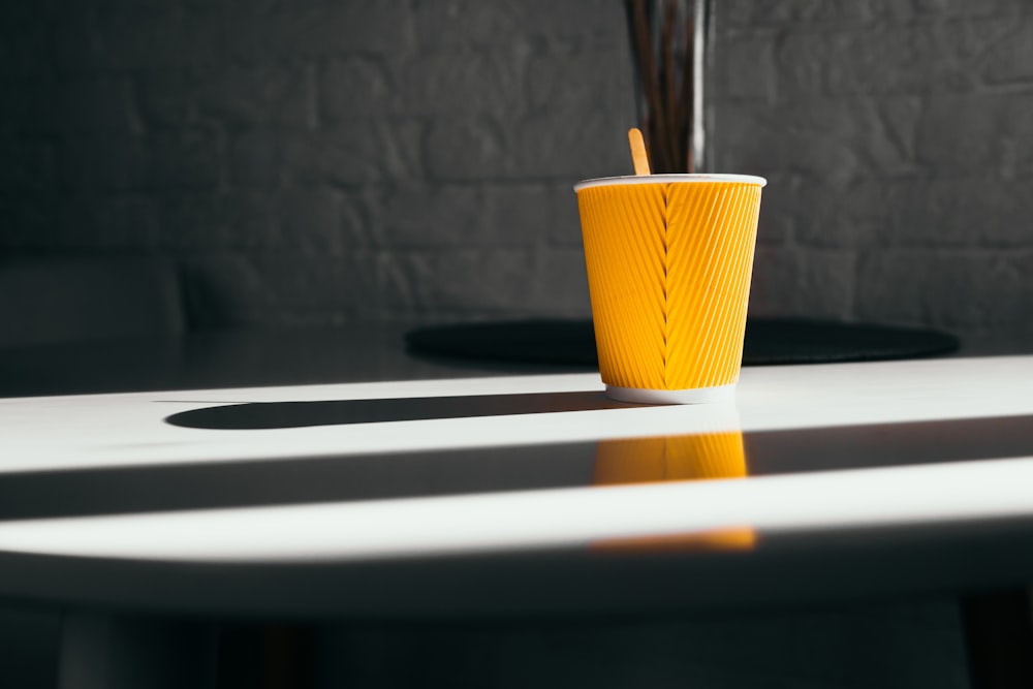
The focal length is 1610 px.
- For my depth test, please say which of the dark round placemat and the yellow paper cup is the farther object. Format: JSON
- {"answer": "dark round placemat"}
- What's the distance from my viewpoint to the white cup base (millimetres)? Format: JSON
- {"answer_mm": 702}
- Along the viewing direction, how far away is the white cup lid rim (millimetres)? Format: JSON
- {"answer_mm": 686}
- Can I get the width of the yellow paper cup (millimetres)? Format: JSON
- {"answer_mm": 69}
- What is the longest dimension of the dark round placemat (millimetres)? Format: JSON
- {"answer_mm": 331}
- Between the two, the white cup lid rim and the white cup base, which is the larger? Format: JSON
- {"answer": "white cup lid rim"}
- What is the real-world size of the yellow paper cup at its longest (millimetres)? Format: JSON
- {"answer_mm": 98}
